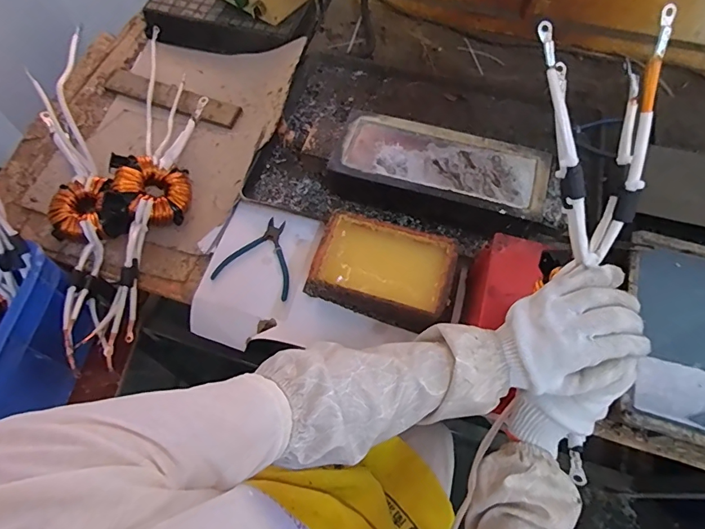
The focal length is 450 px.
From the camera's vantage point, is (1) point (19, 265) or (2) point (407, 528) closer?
(2) point (407, 528)

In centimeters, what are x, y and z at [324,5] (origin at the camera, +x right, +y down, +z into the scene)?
(-6.5, -60.7, 104.3)

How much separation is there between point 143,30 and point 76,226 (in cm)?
54.0

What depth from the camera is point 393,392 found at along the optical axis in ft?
1.37

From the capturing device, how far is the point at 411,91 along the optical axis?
903 millimetres

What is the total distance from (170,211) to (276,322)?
0.906 ft

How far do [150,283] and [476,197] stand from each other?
0.55 meters

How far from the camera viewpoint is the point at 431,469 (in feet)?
2.14

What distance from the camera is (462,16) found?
1.03 m

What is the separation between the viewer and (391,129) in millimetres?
752

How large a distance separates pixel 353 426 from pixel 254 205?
0.47 metres

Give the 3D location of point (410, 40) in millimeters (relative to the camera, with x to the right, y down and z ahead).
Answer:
(129, -498, 987)

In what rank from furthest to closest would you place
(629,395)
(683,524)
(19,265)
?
1. (683,524)
2. (19,265)
3. (629,395)

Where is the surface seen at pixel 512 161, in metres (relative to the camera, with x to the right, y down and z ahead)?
(0.259, -0.166, 0.718)

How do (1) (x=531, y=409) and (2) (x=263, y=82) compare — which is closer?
(1) (x=531, y=409)

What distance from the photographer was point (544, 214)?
0.67 metres

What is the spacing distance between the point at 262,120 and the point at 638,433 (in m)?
0.81

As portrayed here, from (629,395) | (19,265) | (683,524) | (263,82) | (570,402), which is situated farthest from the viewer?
(683,524)

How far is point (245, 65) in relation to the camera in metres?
0.96

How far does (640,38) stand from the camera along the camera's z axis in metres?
0.95

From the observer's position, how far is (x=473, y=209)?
0.72 m

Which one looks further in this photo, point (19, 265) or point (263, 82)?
point (263, 82)

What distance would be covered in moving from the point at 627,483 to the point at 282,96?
1.27 meters
